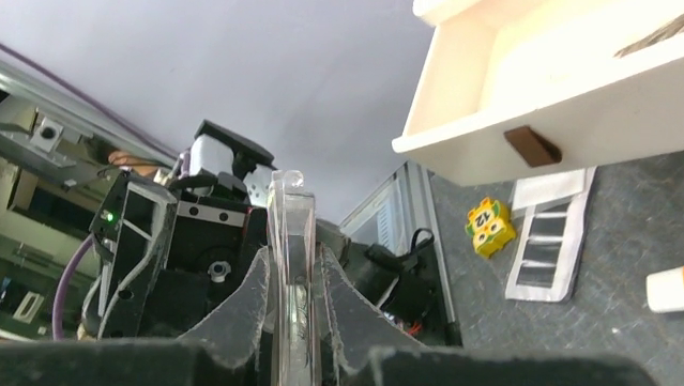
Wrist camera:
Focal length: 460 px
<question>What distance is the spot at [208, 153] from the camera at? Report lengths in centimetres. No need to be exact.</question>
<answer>57 cm</answer>
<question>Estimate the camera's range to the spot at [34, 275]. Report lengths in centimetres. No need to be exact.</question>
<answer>411 cm</answer>
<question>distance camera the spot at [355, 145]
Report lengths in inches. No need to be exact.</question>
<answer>33 in</answer>
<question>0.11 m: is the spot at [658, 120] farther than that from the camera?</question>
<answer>yes</answer>
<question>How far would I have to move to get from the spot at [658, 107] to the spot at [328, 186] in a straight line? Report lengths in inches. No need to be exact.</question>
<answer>27 in</answer>
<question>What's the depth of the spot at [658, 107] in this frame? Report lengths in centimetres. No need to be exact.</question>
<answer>25 cm</answer>
